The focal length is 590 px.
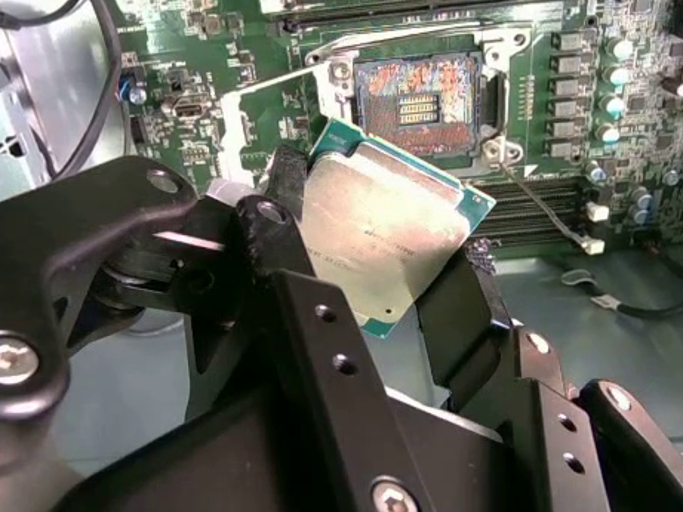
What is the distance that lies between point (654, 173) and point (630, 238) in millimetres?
39

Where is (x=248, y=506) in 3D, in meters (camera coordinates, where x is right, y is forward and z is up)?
(-0.010, 0.064, -0.027)

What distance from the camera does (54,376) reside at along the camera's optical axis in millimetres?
64

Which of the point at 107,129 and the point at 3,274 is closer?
the point at 3,274

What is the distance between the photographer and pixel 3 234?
7.8 centimetres

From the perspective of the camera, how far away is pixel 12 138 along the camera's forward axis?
0.210 m

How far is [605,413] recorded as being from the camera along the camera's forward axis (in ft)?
0.349

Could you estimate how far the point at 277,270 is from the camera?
98 millimetres

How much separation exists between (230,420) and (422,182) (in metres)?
0.083

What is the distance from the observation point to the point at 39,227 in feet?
0.271

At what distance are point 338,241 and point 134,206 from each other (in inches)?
2.36

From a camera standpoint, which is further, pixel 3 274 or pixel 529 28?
pixel 529 28

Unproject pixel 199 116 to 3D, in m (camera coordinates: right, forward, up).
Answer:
(-0.070, 0.287, 0.069)

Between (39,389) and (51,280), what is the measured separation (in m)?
0.019

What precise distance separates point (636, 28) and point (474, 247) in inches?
7.28

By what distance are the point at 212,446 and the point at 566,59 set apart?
0.257 m

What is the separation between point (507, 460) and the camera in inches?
3.55

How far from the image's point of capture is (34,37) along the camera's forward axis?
279 millimetres

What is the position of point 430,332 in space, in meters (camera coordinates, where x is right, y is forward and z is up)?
(0.022, 0.145, -0.019)

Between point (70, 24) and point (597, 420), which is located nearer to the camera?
point (597, 420)

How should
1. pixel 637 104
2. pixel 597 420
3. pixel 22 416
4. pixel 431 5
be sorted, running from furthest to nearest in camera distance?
pixel 637 104
pixel 431 5
pixel 597 420
pixel 22 416

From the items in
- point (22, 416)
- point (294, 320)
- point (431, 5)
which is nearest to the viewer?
point (22, 416)

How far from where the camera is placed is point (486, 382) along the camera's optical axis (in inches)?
4.55
